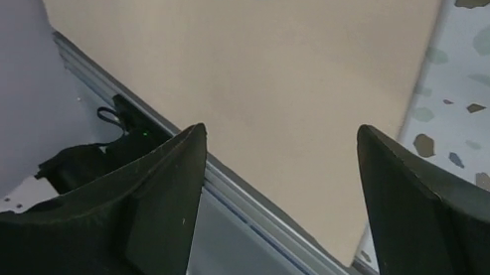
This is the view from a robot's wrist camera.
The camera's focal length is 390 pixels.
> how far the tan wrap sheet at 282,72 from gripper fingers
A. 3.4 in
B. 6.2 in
B.
